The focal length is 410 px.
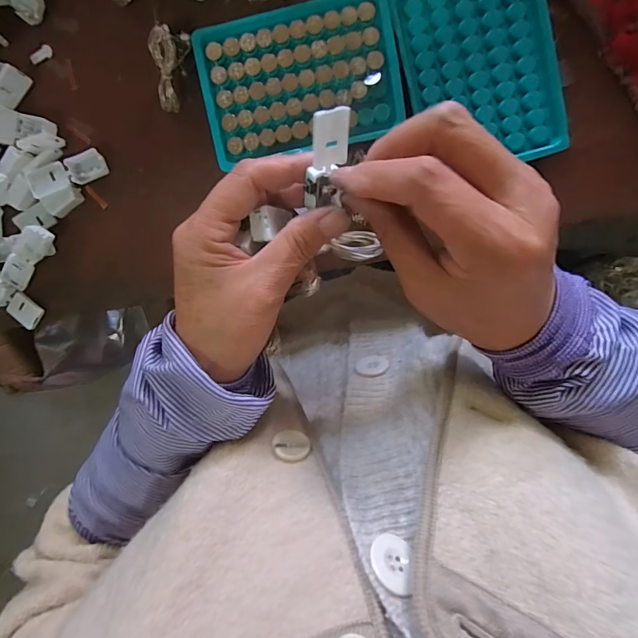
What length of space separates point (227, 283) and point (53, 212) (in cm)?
18.4

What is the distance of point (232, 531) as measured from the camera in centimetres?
21.1

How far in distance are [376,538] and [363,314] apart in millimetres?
186

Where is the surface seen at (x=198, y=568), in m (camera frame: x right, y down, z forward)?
(-0.058, 0.115, 0.196)

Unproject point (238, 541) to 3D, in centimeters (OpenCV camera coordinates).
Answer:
(-4.1, 10.9, 20.9)

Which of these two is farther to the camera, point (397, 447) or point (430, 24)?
point (430, 24)

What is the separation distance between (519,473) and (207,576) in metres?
0.16

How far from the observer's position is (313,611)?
184 millimetres

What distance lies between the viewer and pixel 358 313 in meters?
0.36

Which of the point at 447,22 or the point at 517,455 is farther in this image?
the point at 447,22

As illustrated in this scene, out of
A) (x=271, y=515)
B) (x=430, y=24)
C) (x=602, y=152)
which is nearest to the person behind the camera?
(x=271, y=515)

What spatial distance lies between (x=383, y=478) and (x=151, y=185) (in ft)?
0.84

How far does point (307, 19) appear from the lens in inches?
10.02

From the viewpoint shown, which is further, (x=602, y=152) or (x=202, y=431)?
(x=602, y=152)

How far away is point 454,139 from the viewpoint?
161 millimetres

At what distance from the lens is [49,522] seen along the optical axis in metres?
0.30

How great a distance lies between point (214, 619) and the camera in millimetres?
183

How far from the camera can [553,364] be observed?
0.22 meters

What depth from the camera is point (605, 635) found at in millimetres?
167

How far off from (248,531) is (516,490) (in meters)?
0.13

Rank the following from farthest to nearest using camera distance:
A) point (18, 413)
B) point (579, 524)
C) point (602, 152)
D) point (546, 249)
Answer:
point (18, 413) > point (602, 152) > point (579, 524) > point (546, 249)

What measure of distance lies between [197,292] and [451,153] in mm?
135

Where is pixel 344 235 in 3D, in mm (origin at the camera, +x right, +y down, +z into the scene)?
(15, -56, 266)
